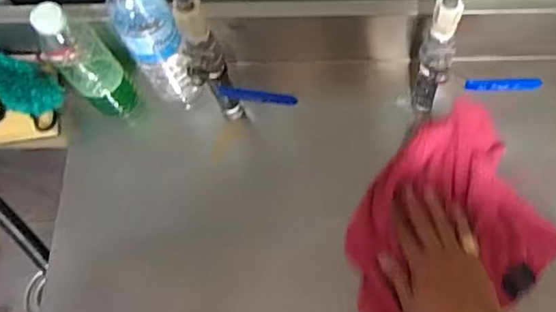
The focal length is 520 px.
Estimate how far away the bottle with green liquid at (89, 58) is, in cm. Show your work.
Opposite edges: (31, 10), (135, 108)
Actual size ~ 16.9 cm
Apparent size = sqrt((135 - 31)**2 + (108 - 10)**2) = 143 px
Depth = focal length * actual size / apparent size = 520 * 16.9 / 143 = 61.5 cm
